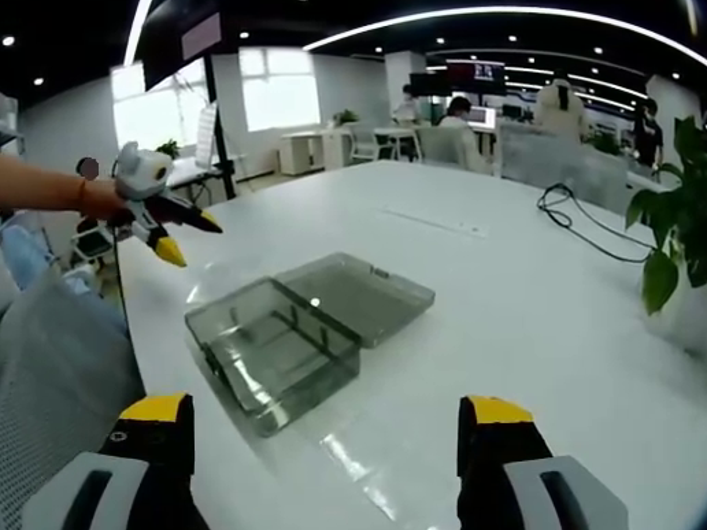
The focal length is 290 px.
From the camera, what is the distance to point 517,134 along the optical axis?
4.473 ft

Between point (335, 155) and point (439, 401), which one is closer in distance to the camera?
point (439, 401)

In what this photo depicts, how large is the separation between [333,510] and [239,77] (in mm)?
5770

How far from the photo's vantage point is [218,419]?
0.211 meters

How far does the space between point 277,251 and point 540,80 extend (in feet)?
23.634

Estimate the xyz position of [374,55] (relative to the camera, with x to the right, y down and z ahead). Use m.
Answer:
(0.600, -4.779, 5.359)

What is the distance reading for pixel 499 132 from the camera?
1474 mm

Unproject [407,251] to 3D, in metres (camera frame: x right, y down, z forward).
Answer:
(0.091, -0.023, 0.481)

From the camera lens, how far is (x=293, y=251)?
501mm

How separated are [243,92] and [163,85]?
4.896 feet

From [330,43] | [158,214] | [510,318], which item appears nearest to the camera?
[510,318]

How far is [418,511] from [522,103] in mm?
7336

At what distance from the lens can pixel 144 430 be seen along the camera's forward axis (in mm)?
66

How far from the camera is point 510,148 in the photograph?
147.4 cm

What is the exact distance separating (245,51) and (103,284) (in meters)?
4.699

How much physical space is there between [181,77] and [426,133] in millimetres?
4284

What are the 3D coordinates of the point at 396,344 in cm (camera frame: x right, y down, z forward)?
(4.6, 8.3, 29.4)

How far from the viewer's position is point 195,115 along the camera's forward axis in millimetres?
3902

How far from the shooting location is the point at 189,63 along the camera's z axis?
0.697 meters

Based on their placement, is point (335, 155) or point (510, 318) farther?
point (335, 155)

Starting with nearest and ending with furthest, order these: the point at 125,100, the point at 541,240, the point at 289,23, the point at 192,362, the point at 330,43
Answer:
the point at 192,362 < the point at 541,240 < the point at 125,100 < the point at 289,23 < the point at 330,43

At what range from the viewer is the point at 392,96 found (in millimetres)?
5538

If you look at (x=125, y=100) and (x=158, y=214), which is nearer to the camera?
(x=158, y=214)
